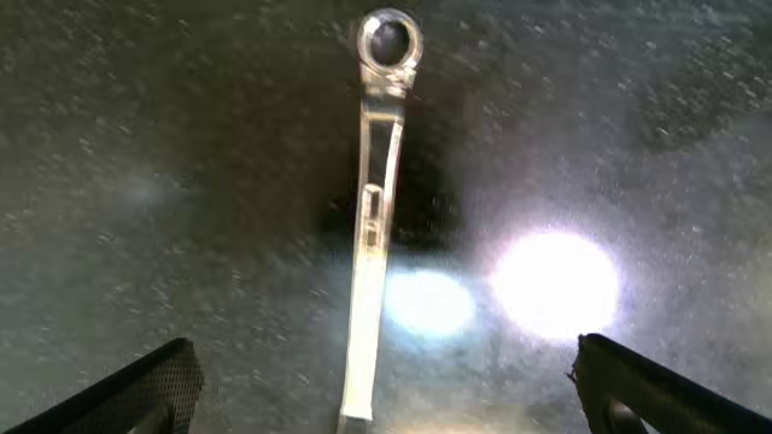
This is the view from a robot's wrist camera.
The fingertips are 6.7 cm off the counter.
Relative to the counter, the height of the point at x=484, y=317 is 0.0 cm.
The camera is 15.6 cm above the counter.
